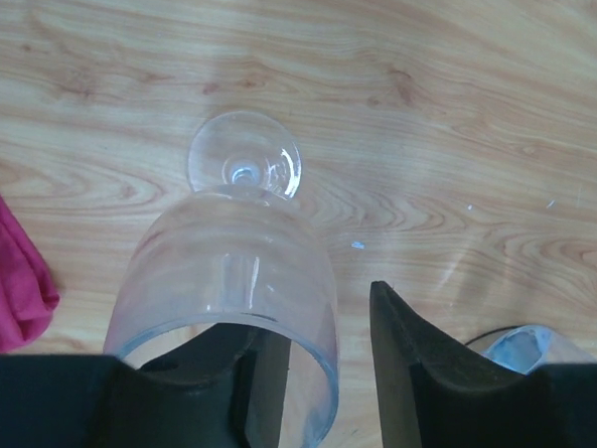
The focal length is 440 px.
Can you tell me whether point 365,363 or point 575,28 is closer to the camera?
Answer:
point 575,28
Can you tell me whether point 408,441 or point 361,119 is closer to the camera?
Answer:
point 408,441
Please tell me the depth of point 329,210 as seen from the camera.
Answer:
11.2 inches
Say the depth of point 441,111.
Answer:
10.5 inches
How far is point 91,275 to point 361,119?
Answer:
7.6 inches
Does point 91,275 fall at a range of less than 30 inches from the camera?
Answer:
yes
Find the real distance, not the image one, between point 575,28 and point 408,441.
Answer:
11.5 inches
